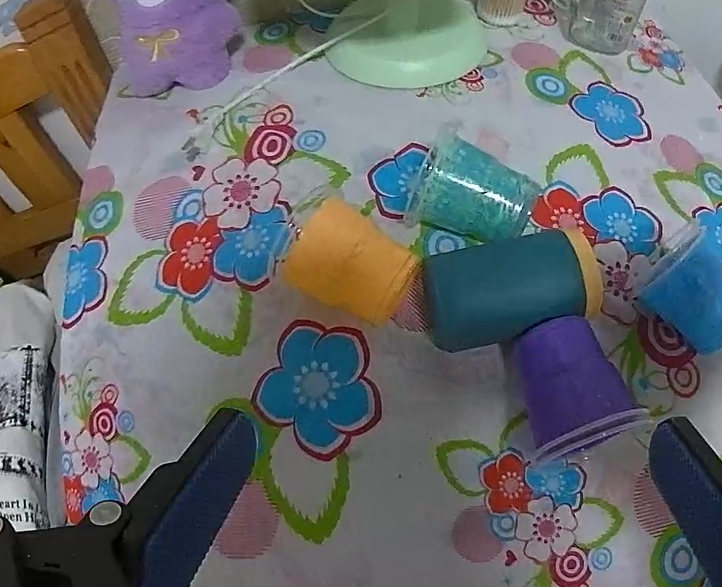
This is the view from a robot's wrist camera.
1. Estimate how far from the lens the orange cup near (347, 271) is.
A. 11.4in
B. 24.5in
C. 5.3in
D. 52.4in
A.
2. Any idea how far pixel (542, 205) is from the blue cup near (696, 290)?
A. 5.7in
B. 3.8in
A.
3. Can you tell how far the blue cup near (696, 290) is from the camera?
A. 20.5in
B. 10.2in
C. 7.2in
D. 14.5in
B.
